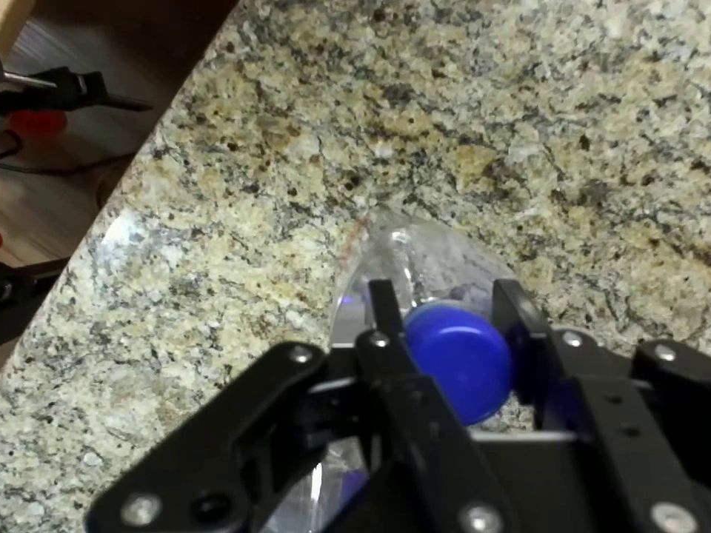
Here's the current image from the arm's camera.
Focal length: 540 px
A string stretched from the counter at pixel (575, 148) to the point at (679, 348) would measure 210 millimetres.
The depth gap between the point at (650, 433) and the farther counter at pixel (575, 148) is 217 millimetres.
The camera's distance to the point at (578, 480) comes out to 87 millimetres.
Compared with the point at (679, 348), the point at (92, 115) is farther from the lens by 1064 millimetres.
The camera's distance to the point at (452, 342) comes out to 140 millimetres.
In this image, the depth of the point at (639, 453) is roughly 82 millimetres.
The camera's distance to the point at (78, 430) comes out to 351 millimetres.
